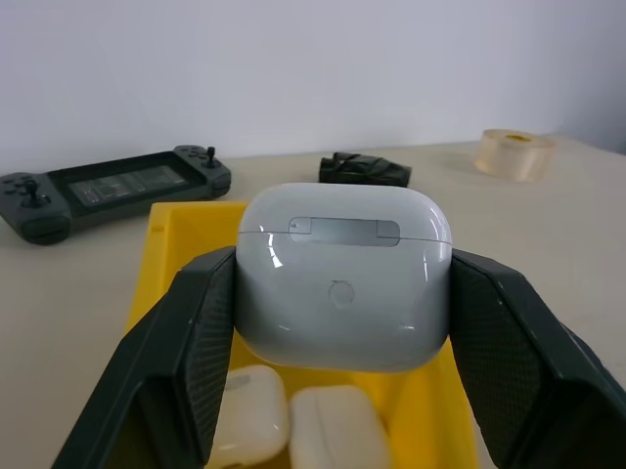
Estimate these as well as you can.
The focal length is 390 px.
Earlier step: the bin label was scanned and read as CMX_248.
depth from camera for the spot at (277, 239)
3.5 inches
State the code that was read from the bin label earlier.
The bin label was read as CMX_248.
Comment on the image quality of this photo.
The image is fairly soft and slightly grainy, with muted lighting and bright reflections on the held object.
closer to camera: the spot at (92, 225) or the glossy white case at (343, 287)?
the glossy white case at (343, 287)
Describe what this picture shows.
A black gripper holds a glossy white earbud-style case above a yellow bin containing similar white cases, with a handheld controller, a black object and a roll of tape on the table behind.
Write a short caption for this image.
Gripper lifting a white case from a yellow bin
